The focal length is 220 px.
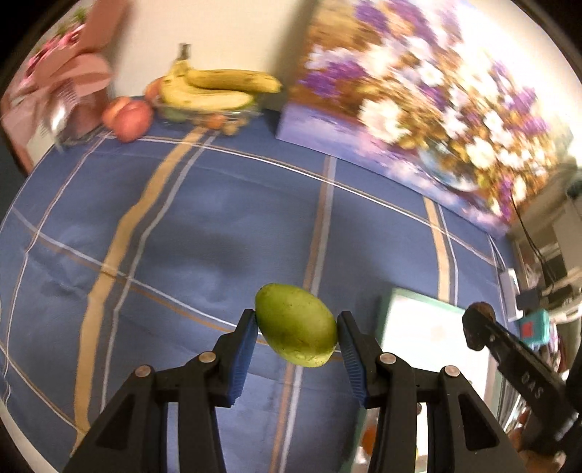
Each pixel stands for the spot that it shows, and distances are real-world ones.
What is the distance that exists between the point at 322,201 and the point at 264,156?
0.367ft

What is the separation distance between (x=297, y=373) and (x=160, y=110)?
1.406 feet

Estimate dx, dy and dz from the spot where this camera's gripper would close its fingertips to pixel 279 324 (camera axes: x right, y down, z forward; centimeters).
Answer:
(-0.7, -0.2, -2.7)

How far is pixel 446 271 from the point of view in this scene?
0.294m

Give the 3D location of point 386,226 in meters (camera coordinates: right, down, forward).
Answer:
(0.133, -0.043, 0.301)

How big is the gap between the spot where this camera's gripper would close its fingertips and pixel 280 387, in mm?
109

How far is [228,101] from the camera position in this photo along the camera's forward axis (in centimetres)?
26.8

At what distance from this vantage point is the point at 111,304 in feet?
0.570

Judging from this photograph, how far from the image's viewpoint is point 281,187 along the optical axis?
0.936ft

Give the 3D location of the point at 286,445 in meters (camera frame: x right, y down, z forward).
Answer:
(-0.008, 0.186, 0.160)

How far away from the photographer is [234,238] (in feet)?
0.788

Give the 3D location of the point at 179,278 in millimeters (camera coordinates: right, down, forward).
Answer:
(-118, 24, 208)

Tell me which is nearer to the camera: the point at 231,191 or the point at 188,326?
the point at 188,326

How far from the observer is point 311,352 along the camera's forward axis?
10.1 cm

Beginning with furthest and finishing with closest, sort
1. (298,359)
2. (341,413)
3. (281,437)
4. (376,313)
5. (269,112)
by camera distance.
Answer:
(269,112), (376,313), (341,413), (281,437), (298,359)

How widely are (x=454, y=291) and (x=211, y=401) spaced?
35.8 centimetres

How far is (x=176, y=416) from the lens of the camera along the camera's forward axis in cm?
14.9

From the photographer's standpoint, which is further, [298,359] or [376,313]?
[376,313]

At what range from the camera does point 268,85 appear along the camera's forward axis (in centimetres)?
26.2

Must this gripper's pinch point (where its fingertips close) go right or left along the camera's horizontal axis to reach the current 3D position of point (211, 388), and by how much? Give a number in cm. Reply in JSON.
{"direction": "left", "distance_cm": 2.8}

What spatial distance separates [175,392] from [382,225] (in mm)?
307

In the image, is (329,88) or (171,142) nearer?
(329,88)

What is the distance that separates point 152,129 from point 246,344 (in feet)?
1.325

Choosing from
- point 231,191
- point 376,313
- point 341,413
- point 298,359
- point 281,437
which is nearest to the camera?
point 298,359

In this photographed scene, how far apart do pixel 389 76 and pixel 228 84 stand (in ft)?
0.805

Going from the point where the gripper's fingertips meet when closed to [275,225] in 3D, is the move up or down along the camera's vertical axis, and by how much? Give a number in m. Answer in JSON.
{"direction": "up", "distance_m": 0.071}

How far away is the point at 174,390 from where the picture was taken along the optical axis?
0.061 metres
